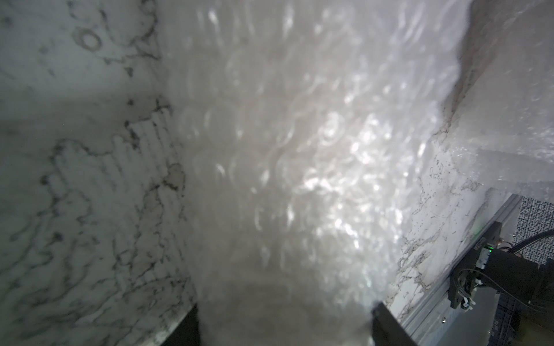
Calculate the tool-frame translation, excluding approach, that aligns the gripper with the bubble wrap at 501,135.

7.4 inches right, 1.7 inches up

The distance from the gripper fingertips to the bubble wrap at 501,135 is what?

about 8.5 inches

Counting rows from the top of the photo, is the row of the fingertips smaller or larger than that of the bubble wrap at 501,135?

larger

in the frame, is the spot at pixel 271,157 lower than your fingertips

no

